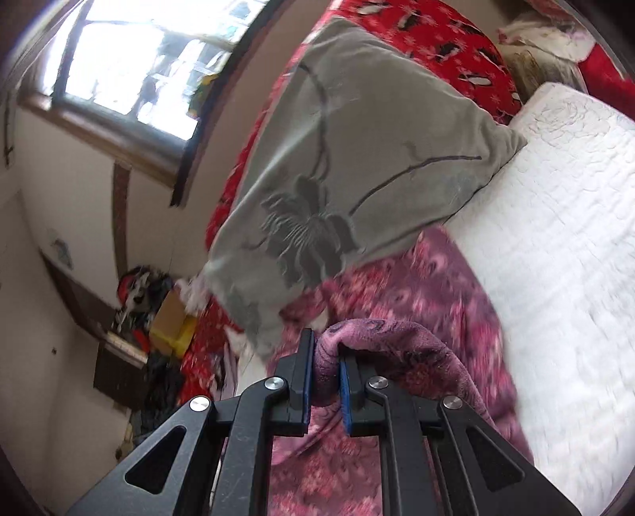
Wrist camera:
**Question:** What's the depth of the spot at pixel (468, 214) in this frame? In inches, please.
**Answer:** 9.3 inches

**Question:** The spot at pixel (168, 114) vs the spot at pixel (265, 139): how much deeper into the scene is the first? In inches, please.
**Answer:** 15.3 inches

**Question:** Which is closest to the camera between the spot at pixel (367, 247) and the spot at pixel (248, 289)?
**Answer:** the spot at pixel (367, 247)

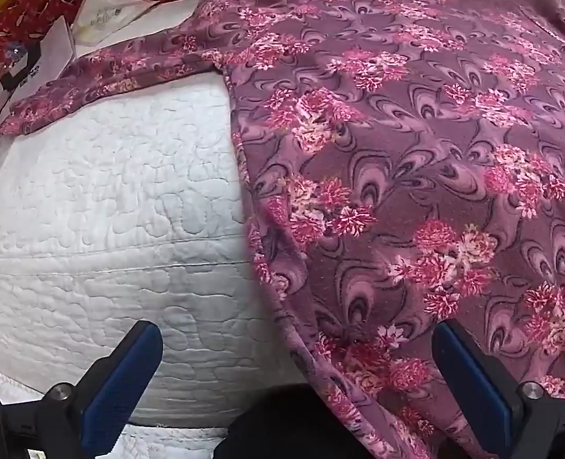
**Question:** What's the depth of the spot at pixel (211, 351) in this frame? In inches, please.
**Answer:** 6.8 inches

**Question:** The spot at pixel (137, 141) vs the spot at pixel (450, 252): how much deeper into the scene is the first? In inches, please.
**Answer:** 3.0 inches

**Question:** Which is closest to the camera between the spot at pixel (111, 338) and the spot at pixel (134, 78)?
**Answer:** the spot at pixel (111, 338)

